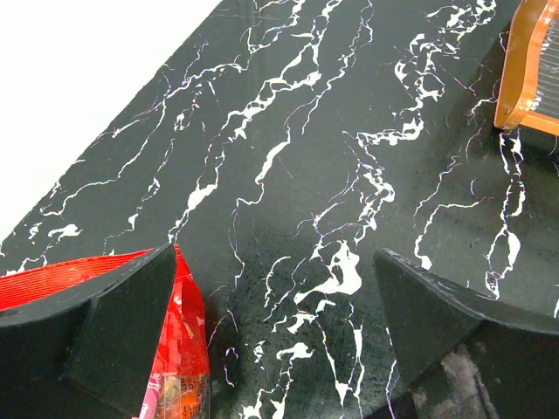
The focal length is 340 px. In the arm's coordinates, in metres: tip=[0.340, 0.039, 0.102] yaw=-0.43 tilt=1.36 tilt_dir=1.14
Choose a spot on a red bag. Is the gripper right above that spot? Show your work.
Red bag: at (177, 388)
Where the gripper would land: (275, 306)
Error right in the picture ≈ -0.045 m
Error up in the picture ≈ -0.051 m
Picture right, in the arm's axes = (cos(yaw), sin(yaw)) = (cos(-0.43), sin(-0.43)) = (0.909, -0.417)
Picture up, in the arm's axes = (-sin(yaw), cos(yaw)) = (0.417, 0.909)
Move = error right · picture right + error up · picture up = -0.045 · (0.909, -0.417) + (-0.051) · (0.417, 0.909) = (-0.062, -0.028) m
New position = tip + move = (0.340, 0.039) + (-0.062, -0.028) = (0.278, 0.011) m
Length of the move = √((-0.062)² + (-0.028)²) = 0.068 m
Lined up (within 0.02 m)? 0.068 ≥ 0.02, so no
